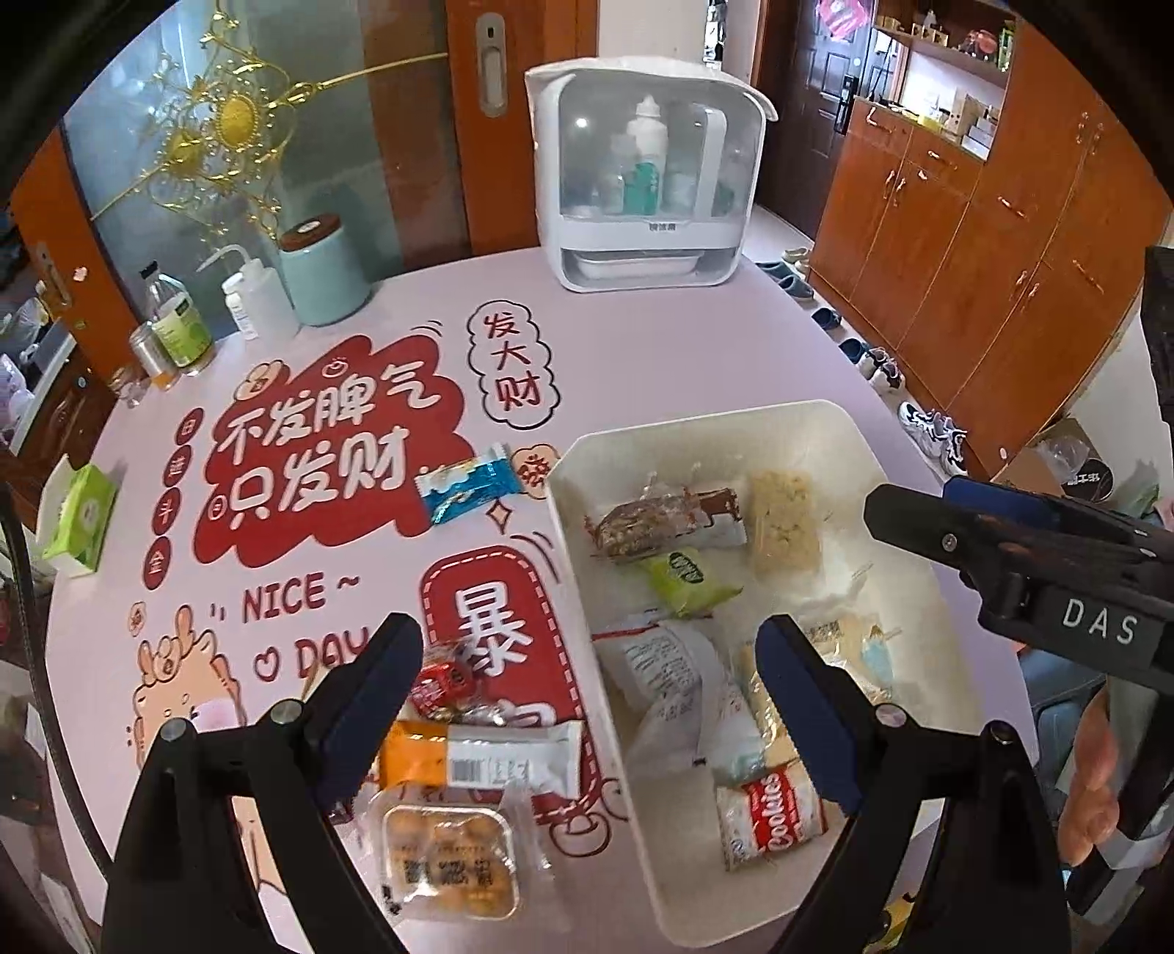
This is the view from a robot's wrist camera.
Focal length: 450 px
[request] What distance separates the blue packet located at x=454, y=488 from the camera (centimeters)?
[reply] approx. 34.7cm
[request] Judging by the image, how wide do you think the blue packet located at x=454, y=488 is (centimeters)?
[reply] approx. 3.8cm
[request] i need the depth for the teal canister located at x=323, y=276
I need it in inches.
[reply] approx. 17.5in
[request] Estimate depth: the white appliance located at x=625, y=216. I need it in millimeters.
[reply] approx. 428mm
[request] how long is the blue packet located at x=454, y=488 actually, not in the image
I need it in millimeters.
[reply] approx. 77mm
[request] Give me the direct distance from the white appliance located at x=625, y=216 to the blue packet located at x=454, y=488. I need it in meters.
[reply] approx. 0.346m
